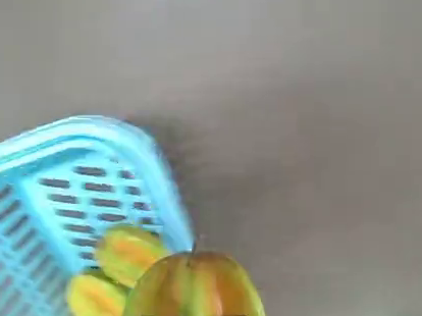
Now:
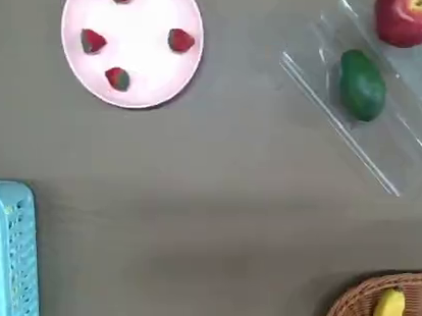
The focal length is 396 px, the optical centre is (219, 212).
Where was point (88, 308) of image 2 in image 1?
[260, 249]
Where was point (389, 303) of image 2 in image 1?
out of view
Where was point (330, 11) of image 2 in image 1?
out of view
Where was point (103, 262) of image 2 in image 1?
[262, 187]
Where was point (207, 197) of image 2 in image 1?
[378, 44]
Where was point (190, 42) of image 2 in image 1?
out of view
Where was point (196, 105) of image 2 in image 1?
out of view
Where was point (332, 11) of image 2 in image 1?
out of view
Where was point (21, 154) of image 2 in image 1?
[112, 84]
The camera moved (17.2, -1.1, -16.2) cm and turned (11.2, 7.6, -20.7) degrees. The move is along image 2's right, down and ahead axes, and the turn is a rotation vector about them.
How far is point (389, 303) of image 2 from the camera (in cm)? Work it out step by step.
In image 1: out of view, so can't triangulate
Estimated depth ≈ 62.1 cm
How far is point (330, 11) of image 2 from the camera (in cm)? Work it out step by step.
In image 1: out of view, so can't triangulate
Estimated depth ≈ 57.4 cm
